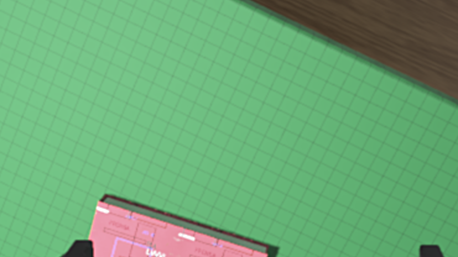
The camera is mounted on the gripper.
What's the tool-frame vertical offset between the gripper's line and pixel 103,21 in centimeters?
I'd say 2.9cm up.
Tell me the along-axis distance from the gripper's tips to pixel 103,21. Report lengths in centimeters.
Roughly 28.4cm.
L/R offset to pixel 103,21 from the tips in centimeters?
Should be 12.2cm left.
